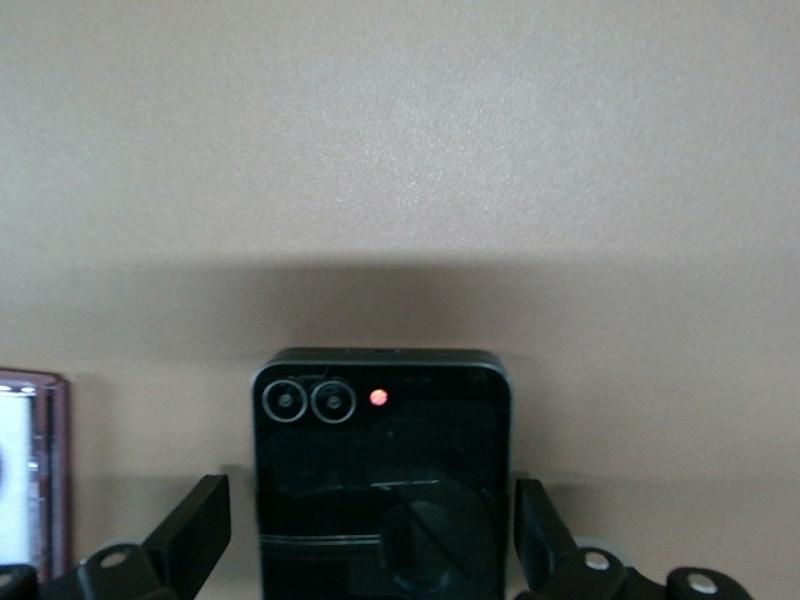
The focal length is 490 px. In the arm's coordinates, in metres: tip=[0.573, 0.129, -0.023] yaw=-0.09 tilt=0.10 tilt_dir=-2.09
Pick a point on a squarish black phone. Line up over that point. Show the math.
Squarish black phone: pixel (381, 464)
Going straight down, the gripper lands at: (373, 488)
Gap right in the picture ≈ 0.006 m
Gap up in the picture ≈ 0.024 m
Picture right, in the arm's axes = (cos(yaw), sin(yaw)) = (cos(-0.09), sin(-0.09)) = (0.996, -0.090)
Picture up, in the arm's axes = (-sin(yaw), cos(yaw)) = (0.090, 0.996)
Move = gap right × picture right + gap up × picture up = 0.006 × (0.996, -0.090) + 0.024 × (0.090, 0.996) = (0.008, 0.023) m
Target = tip + move = (0.573, 0.129) + (0.008, 0.023) = (0.581, 0.152) m
Length of the move = √(0.008² + 0.023²) = 0.024 m
Lined up before moving (within 0.02 m)? 0.024 ≥ 0.02, so no
